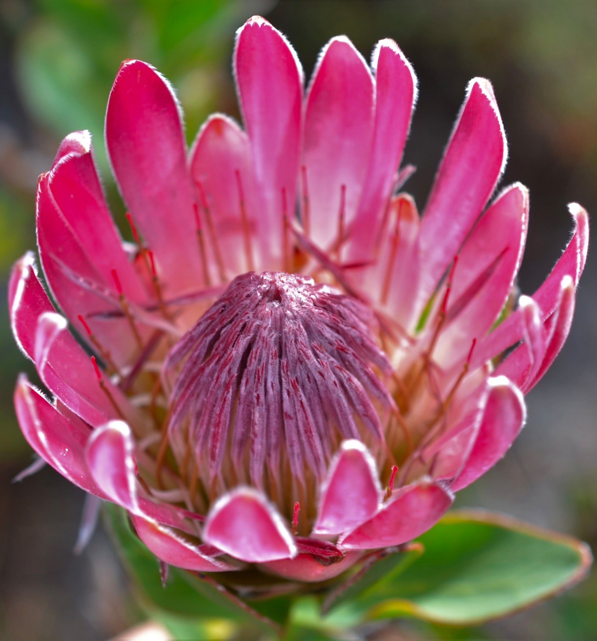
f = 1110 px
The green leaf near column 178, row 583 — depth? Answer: roughly 20.9 cm
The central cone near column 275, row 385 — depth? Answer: roughly 18.0 cm
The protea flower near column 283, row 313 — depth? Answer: roughly 18.1 cm
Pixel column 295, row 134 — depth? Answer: roughly 19.7 cm
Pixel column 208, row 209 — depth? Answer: roughly 20.3 cm
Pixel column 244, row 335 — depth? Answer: roughly 18.1 cm
